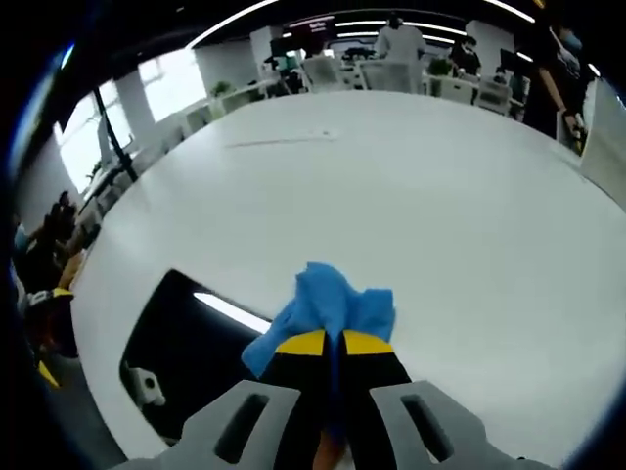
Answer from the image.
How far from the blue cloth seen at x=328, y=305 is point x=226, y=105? approximately 154.7 in
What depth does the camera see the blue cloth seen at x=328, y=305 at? approximately 4.5 in
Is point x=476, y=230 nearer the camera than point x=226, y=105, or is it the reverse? point x=476, y=230
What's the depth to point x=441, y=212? approximately 7.6 in
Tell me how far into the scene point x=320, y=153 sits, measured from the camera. approximately 12.2 in
